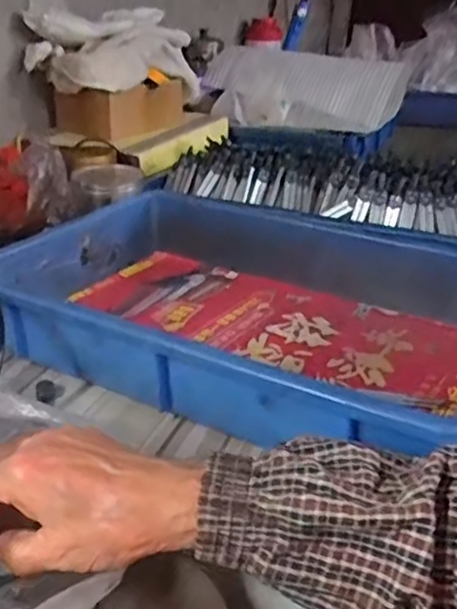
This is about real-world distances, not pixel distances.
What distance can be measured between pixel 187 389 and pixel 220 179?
397 mm

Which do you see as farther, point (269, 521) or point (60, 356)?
point (60, 356)

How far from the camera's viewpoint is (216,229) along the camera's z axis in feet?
2.537

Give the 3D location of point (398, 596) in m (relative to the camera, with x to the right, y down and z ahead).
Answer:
(0.077, 0.131, 0.292)

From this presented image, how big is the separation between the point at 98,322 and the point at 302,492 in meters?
0.238

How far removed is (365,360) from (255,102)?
82.8 cm

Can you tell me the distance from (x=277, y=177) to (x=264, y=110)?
535 millimetres

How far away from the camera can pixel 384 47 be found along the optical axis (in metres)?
1.817

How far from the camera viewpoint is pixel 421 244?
0.646 meters

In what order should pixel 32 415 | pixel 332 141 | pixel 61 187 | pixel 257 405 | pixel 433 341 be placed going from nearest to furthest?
pixel 32 415
pixel 257 405
pixel 433 341
pixel 61 187
pixel 332 141

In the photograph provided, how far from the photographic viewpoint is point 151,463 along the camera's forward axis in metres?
0.333

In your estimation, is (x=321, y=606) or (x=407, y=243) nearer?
(x=321, y=606)

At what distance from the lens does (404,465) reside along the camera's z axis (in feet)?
1.148

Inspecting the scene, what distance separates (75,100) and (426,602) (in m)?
0.817

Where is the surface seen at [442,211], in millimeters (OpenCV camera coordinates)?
(234, -102, 721)

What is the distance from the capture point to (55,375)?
560 millimetres

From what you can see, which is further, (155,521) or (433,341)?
(433,341)

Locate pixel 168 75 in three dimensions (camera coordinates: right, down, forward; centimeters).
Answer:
(-9.1, -34.6, 100.7)

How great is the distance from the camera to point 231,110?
1148 mm

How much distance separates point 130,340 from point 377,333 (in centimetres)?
26.1

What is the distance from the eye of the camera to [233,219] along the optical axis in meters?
0.741

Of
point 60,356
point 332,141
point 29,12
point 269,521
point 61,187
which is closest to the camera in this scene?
point 269,521

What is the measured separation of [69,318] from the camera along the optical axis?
500 mm
